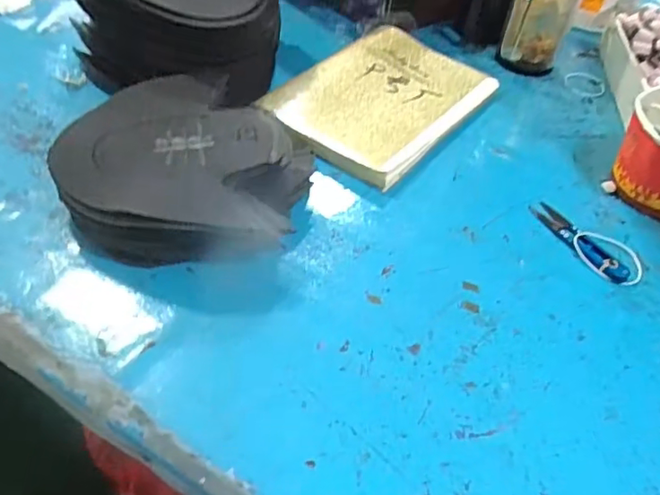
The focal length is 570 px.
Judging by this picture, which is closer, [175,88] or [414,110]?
[175,88]

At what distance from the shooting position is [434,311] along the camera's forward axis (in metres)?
0.455

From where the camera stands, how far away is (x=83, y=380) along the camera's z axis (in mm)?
392

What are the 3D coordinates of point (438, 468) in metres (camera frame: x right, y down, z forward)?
(0.070, 0.143, 0.369)

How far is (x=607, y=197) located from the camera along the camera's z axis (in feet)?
1.861

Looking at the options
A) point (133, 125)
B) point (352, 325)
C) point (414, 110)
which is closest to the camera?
point (352, 325)

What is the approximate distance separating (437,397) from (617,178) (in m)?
0.322

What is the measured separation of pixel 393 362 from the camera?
1.376 ft

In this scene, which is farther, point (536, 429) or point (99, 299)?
point (99, 299)

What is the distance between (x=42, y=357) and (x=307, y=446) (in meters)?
0.198

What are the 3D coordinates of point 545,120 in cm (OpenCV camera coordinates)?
(24.9, -14.7, 66.0)

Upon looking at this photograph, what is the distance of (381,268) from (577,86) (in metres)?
0.421

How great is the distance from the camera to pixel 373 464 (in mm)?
367

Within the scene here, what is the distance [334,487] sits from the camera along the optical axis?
0.355 metres

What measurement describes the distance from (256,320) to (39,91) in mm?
390

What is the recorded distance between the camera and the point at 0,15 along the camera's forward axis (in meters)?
0.724

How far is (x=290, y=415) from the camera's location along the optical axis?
38.6 centimetres

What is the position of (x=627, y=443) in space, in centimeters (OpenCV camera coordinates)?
(20.5, 13.5, 39.3)

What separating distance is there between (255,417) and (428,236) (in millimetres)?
225

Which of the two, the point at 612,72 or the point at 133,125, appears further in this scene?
the point at 612,72

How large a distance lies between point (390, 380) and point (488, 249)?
0.165 metres

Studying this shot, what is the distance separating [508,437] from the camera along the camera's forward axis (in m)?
0.387

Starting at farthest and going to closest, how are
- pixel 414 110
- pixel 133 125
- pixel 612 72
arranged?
pixel 612 72, pixel 414 110, pixel 133 125
